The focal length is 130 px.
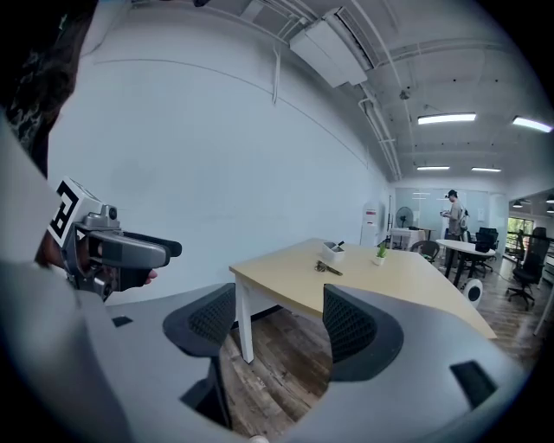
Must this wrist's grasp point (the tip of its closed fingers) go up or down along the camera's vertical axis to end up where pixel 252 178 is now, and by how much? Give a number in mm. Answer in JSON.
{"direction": "up", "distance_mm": 364}

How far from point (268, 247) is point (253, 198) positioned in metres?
0.420

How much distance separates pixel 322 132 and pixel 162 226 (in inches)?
75.81

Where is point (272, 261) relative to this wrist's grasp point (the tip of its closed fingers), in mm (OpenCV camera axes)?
(-14, 173, 580)

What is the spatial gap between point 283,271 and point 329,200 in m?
1.320

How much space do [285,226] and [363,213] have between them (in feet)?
7.327

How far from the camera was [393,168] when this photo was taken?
11.316 ft

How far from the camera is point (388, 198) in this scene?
13.710ft

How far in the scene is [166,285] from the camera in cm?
63.0

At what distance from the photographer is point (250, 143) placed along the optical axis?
0.913 meters

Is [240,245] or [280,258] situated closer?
[280,258]

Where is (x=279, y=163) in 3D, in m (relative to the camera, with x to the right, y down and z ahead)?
(0.027, -0.490, 1.089)

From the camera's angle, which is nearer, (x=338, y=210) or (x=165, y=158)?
(x=165, y=158)

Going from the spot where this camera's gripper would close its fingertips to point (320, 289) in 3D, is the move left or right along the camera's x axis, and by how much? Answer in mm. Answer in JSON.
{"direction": "right", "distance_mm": 168}

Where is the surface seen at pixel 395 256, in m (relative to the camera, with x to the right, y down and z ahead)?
(0.848, 0.261, 0.723)

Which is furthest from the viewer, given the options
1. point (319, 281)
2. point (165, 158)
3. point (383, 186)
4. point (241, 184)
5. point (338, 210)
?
point (383, 186)

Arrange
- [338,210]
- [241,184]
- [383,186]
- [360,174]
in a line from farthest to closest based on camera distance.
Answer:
[383,186] → [360,174] → [338,210] → [241,184]

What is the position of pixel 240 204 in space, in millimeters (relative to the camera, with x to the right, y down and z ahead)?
(-256, -110, 912)

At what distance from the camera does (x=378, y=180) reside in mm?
3448

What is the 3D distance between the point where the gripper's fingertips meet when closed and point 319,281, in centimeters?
46.4

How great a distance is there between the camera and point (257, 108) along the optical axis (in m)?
0.910

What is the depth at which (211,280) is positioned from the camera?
0.812 metres

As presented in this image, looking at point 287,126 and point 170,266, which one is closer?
point 170,266

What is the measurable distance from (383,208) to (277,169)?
15.973 feet

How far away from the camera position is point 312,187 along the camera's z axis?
1387 mm

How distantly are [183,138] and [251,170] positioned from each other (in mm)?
514

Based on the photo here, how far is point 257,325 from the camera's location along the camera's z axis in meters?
0.996
